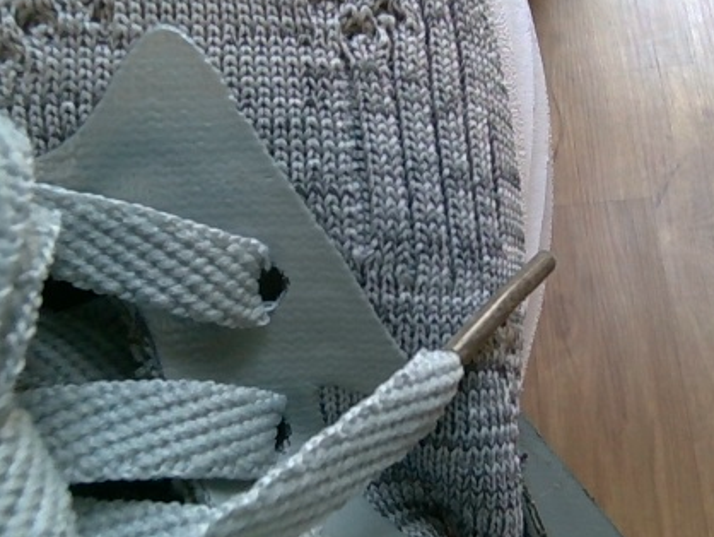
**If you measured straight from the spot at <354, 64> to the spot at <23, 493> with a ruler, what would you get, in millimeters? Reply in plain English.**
Straight line: 60 mm.

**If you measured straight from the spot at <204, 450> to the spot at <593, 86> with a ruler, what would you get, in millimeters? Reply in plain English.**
Straight line: 618 mm.

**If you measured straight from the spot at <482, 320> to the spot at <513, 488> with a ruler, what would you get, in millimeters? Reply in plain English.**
Straight line: 18 mm.

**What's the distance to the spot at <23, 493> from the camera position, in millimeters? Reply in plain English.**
That's 63 mm.

